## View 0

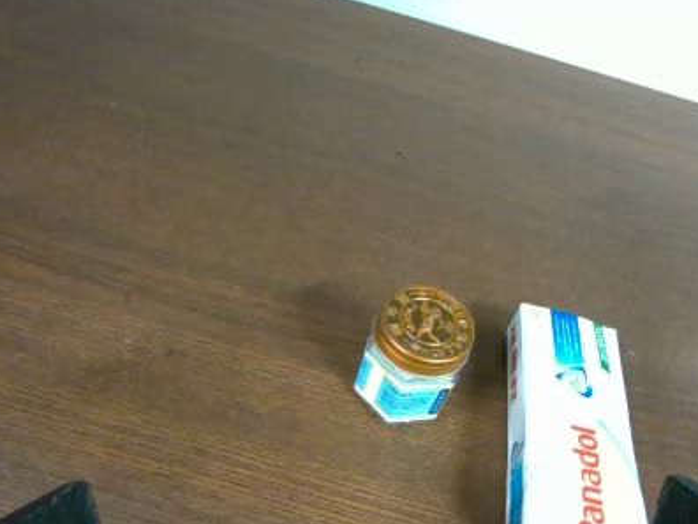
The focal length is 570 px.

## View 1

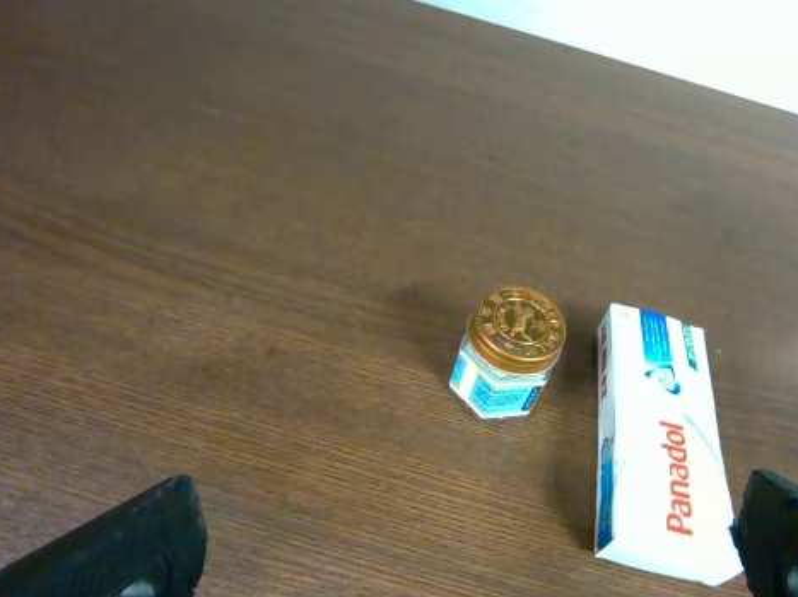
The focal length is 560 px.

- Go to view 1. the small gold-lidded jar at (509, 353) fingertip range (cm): 12
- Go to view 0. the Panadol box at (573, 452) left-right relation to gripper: right
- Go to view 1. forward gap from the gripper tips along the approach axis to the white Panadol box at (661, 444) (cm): 11
